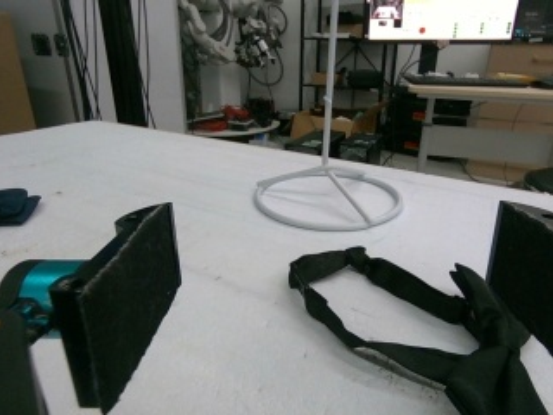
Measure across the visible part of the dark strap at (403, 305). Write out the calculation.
Actual size ~ 12.4 cm
Edge pixels: (315, 254), (528, 377)
Size in the image = sqrt((528 - 315)**2 + (377 - 254)**2) = 246 px
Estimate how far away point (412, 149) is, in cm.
286.3
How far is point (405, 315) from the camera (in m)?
0.21
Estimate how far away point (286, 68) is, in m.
3.48
